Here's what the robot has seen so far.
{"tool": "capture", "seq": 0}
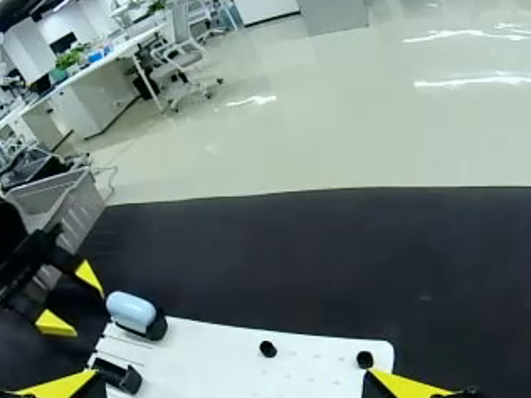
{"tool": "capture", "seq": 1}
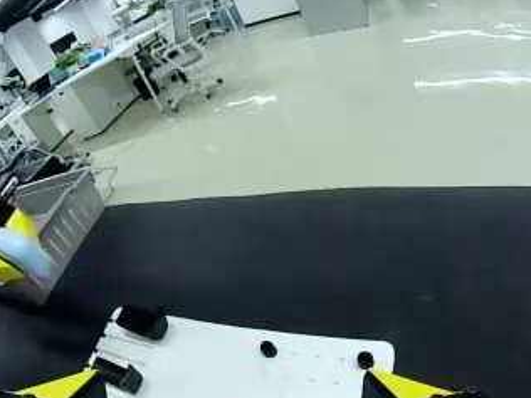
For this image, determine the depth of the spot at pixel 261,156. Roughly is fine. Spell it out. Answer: Two hundred five centimetres
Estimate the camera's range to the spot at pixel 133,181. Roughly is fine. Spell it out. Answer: Two hundred forty-one centimetres
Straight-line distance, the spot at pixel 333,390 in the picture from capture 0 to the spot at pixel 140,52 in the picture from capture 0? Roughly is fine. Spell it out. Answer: Three hundred eighty-eight centimetres
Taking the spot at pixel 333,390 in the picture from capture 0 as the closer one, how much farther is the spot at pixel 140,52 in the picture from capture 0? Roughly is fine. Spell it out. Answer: Three hundred nineteen centimetres
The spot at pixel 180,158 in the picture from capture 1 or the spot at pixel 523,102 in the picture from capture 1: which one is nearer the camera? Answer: The spot at pixel 523,102 in the picture from capture 1
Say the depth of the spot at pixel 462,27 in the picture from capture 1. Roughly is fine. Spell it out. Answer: Two hundred seventy-five centimetres
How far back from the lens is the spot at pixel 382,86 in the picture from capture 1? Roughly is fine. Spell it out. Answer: Two hundred twenty-six centimetres
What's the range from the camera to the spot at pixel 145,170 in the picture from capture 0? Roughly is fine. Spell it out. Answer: Two hundred forty-eight centimetres
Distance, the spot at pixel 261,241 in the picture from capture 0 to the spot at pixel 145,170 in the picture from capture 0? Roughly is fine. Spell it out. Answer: Two hundred twenty-nine centimetres
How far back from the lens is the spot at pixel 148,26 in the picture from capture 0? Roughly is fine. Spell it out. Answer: Three hundred eighty-four centimetres
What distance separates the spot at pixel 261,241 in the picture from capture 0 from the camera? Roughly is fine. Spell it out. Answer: Thirty-eight centimetres
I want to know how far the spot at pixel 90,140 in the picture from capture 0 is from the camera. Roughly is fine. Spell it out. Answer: Three hundred sixty-nine centimetres
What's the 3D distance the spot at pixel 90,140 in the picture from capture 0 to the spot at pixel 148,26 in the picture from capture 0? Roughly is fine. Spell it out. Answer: One hundred fifty-seven centimetres
